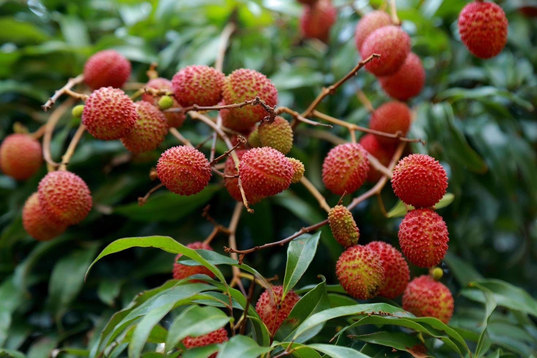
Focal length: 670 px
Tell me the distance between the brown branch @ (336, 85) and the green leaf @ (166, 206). ~0.148 m
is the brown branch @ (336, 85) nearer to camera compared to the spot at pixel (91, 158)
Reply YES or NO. YES
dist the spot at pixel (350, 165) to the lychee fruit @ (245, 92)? ~0.070 m
